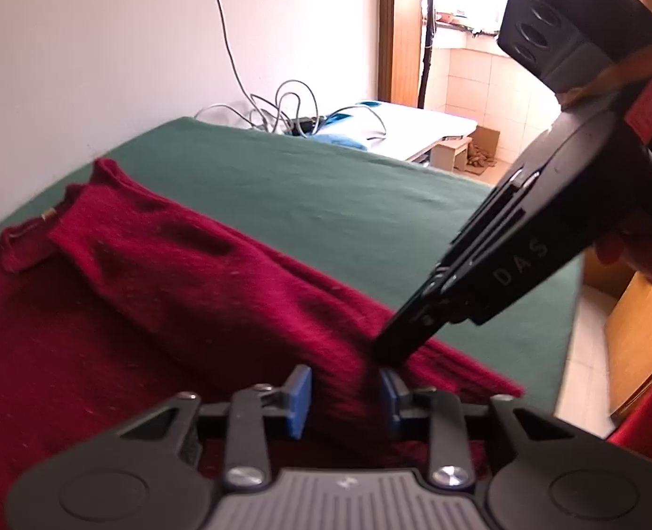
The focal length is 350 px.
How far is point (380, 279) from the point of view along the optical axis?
0.254 metres

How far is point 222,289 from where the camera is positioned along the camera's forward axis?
0.213 metres

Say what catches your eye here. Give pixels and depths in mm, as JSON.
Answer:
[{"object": "red sweater", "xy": [159, 296], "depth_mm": 222}, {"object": "table", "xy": [339, 196], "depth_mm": 359}]

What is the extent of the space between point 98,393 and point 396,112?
1.136m

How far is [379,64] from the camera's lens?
4.128ft

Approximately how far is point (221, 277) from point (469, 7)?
8.157ft

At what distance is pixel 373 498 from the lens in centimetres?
5.1

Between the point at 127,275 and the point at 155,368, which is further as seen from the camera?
the point at 127,275

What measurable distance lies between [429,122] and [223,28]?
0.671 m

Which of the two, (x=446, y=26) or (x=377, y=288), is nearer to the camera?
(x=377, y=288)

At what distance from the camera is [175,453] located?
0.062 meters

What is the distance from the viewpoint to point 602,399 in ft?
2.939

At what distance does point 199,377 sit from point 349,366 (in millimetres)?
88

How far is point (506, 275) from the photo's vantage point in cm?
10.4

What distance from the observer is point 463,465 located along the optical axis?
5.9 centimetres

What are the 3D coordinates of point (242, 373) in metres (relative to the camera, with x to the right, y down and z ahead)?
(-0.045, 0.057, 0.178)

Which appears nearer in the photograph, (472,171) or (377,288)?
(377,288)

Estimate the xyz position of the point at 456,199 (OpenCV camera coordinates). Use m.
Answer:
(0.137, -0.071, 0.350)
